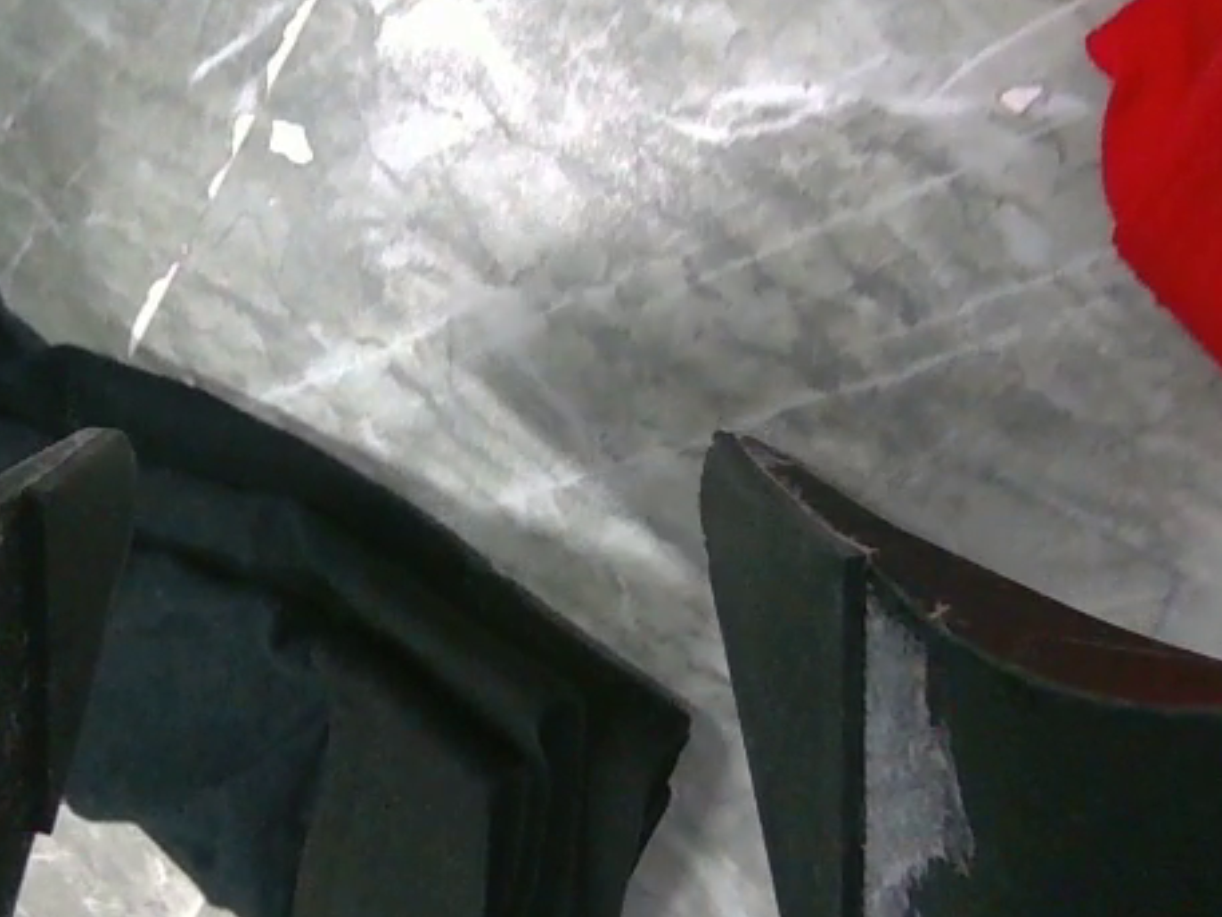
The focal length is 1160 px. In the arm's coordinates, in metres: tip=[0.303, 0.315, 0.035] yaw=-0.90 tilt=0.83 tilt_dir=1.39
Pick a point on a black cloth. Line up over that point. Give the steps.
Black cloth: at (370, 739)
Where the gripper would land: (529, 406)
Gap right in the picture ≈ -0.011 m
Gap up in the picture ≈ -0.048 m
Picture right, in the arm's axes = (cos(yaw), sin(yaw)) = (cos(-0.90), sin(-0.90)) = (0.622, -0.783)
Picture up, in the arm's axes = (-sin(yaw), cos(yaw)) = (0.783, 0.622)
Move = gap right × picture right + gap up × picture up = -0.011 × (0.622, -0.783) + (-0.048) × (0.783, 0.622) = (-0.044, -0.021) m
New position = tip + move = (0.303, 0.315) + (-0.044, -0.021) = (0.259, 0.294) m
Distance to move = √((-0.044)² + (-0.021)²) = 0.049 m
Lined up to begin with (within 0.02 m)? 0.049 ≥ 0.02, so no
